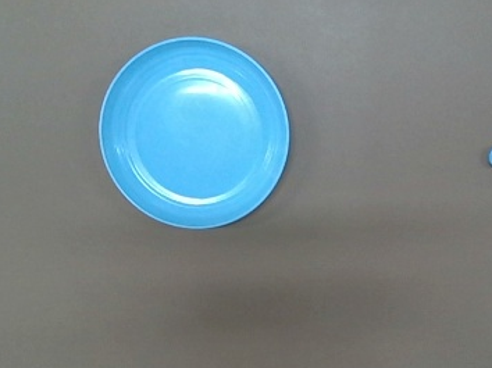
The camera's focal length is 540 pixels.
I need the width of the blue plate at pixel x=195, y=121.
[a] 4.7 in [b] 7.7 in
[b] 7.7 in
depth of the blue plate at pixel x=195, y=121
[a] 33.9 in [b] 22.6 in [c] 76.6 in [d] 51.0 in
[b] 22.6 in
